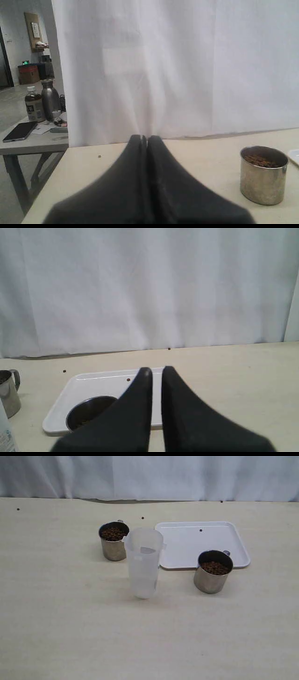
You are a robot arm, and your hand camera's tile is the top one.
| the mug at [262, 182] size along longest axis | 112mm |
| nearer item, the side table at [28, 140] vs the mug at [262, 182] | the mug |
